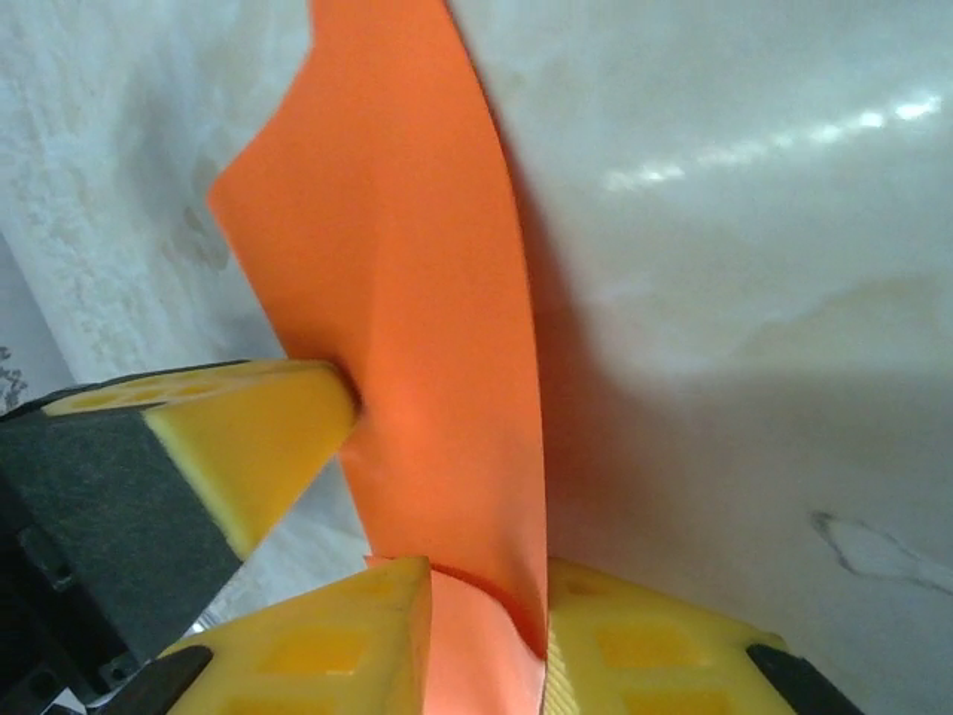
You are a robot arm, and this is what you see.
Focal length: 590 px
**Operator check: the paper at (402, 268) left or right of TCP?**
left

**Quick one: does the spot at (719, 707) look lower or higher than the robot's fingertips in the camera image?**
Lower

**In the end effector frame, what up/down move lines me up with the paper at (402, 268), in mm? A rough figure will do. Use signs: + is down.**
-43

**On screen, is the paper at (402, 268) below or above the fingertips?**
Above

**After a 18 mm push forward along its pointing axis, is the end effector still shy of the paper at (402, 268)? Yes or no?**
Yes

